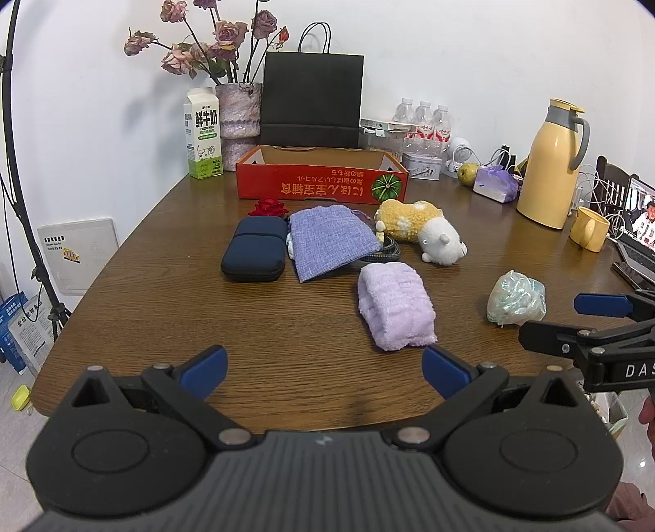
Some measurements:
The distance between the lens and the table at (163, 287) is 0.320 meters.
Relative to the camera, the red cardboard tray at (319, 184) is deeper than the spot at pixel (405, 359) by 0.300 meters.
Between the lilac towel at (395, 306) and the spot at pixel (312, 29), the object deeper in the scene is the spot at pixel (312, 29).
The distance of the red cardboard tray at (319, 184) from the lilac towel at (395, 306) is about 0.361 meters.
